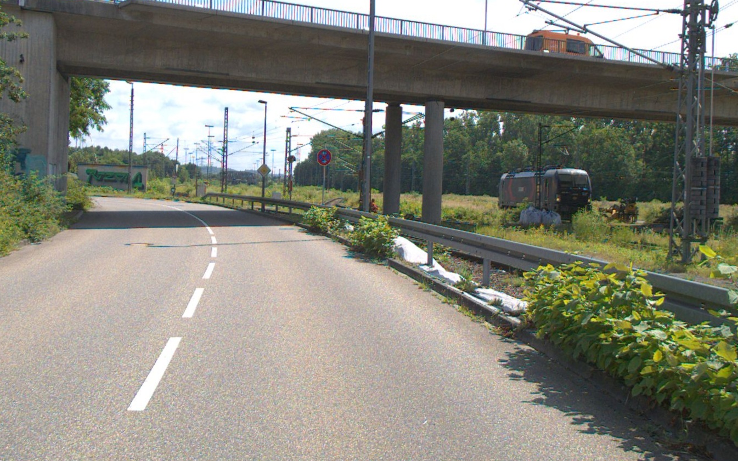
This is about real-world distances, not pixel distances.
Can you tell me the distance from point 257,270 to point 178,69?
76.6 ft

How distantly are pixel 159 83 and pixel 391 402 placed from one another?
41207 millimetres

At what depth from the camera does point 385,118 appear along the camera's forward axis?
52.6 metres

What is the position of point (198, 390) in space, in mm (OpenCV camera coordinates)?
(-1290, 1151, 6713)

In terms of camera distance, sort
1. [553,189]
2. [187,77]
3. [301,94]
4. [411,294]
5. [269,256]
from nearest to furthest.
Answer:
[411,294], [269,256], [187,77], [301,94], [553,189]

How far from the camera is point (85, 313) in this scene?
10.6m

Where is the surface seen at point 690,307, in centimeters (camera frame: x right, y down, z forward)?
(244, 55, 688)

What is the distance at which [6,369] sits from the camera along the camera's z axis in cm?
726

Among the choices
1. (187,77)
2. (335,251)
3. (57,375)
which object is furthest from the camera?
(187,77)

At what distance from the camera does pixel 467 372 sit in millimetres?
7410

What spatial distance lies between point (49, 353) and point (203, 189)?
65069mm

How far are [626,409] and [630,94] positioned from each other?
47.5 m

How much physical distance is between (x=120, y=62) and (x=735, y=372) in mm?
33924

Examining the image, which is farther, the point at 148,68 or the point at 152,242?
the point at 148,68

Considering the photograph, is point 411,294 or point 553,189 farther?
point 553,189

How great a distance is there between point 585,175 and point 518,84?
2080 cm

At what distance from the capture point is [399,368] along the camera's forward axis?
24.8 feet

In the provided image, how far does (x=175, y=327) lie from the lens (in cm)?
957

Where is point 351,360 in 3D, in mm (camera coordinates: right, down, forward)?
(-159, 1093, 7870)

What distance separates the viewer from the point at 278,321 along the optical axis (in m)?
10.1

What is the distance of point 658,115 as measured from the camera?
199 ft

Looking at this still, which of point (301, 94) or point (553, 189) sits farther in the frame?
point (553, 189)

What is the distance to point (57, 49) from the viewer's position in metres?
34.2
